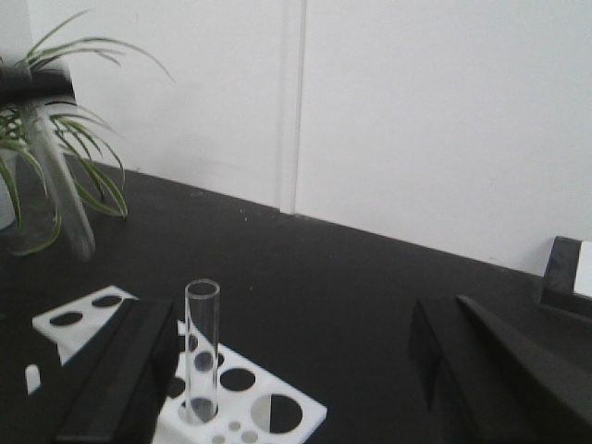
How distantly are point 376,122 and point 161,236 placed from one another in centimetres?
39.0

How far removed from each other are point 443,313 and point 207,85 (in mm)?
844

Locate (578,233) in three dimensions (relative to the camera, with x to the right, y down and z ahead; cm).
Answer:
(39.0, 3.7, 63.5)

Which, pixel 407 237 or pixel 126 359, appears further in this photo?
pixel 407 237

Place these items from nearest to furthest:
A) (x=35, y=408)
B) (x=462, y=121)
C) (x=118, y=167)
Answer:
(x=35, y=408), (x=462, y=121), (x=118, y=167)

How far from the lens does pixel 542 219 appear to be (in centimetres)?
65.3

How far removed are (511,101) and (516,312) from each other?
283 millimetres

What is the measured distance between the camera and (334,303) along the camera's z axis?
22.38 inches

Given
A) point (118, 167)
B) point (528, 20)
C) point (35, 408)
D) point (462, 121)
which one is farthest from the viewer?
point (118, 167)

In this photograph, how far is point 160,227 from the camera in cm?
76.1

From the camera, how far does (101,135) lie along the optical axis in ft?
3.53

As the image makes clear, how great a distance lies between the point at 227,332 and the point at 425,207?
1.287ft

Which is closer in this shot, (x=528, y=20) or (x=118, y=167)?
(x=528, y=20)

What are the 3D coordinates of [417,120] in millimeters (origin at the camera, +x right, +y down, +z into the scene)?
(187, -132, 702)

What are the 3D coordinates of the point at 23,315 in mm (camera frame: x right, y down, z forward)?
(-300, 121, 507)

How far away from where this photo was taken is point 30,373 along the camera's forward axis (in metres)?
0.33

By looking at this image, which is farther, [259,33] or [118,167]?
[118,167]

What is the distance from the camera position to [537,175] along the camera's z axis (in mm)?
641

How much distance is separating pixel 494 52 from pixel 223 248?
1.559 feet

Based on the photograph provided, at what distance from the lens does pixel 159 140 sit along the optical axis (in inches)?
38.94

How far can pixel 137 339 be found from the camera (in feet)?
0.32

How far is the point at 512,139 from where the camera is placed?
643mm

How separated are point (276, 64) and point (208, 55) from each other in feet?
0.49
